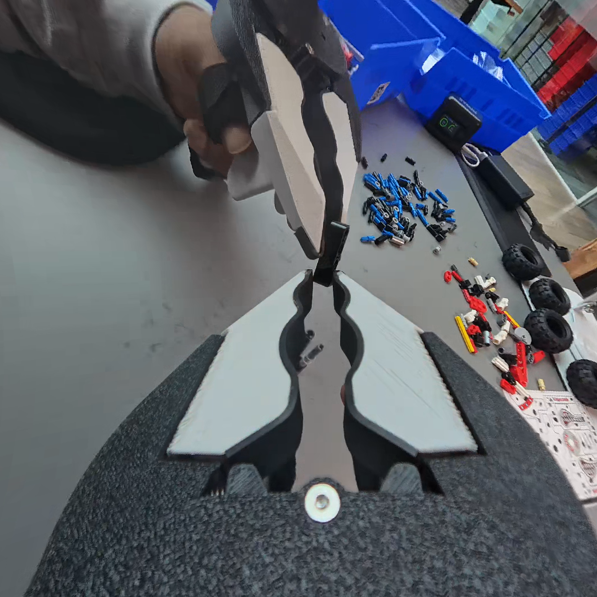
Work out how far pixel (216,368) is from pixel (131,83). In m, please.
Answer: 0.24 meters
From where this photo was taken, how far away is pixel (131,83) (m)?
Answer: 0.23 meters
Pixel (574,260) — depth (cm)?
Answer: 207 centimeters
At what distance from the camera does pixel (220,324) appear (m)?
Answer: 0.22 meters
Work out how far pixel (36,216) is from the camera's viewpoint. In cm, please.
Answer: 21 centimeters
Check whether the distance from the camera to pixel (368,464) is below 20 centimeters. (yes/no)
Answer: yes
